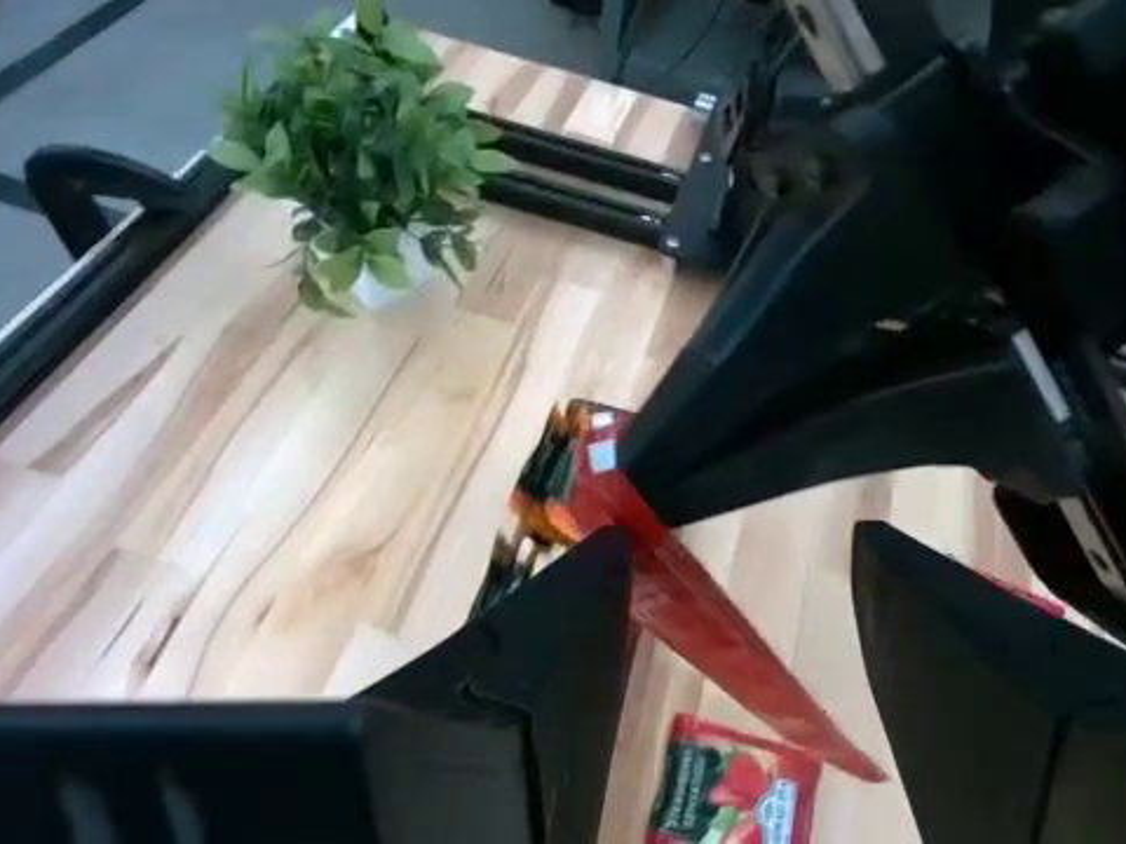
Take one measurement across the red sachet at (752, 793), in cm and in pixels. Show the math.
Actual size ≈ 7.2 cm
Opposite edges: (665, 778), (813, 805)
Apparent size = √((813 − 665)² + (805 − 778)²) = 150 px
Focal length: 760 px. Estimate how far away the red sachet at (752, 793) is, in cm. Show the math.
Depth = focal length × actual size ÷ apparent size = 760 × 7.2 ÷ 150 = 36.5 cm
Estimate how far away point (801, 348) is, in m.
0.126
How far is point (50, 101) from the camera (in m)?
1.659
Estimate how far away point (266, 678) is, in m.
0.357
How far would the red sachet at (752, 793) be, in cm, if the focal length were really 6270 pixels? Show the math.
Depth = focal length × actual size ÷ apparent size = 6270 × 7.2 ÷ 150 = 301.0 cm
